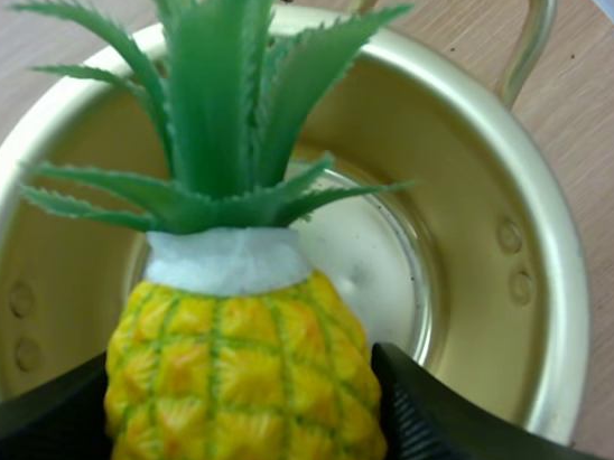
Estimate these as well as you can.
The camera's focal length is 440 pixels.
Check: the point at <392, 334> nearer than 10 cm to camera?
no
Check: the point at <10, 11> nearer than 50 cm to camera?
yes
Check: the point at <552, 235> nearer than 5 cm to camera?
no
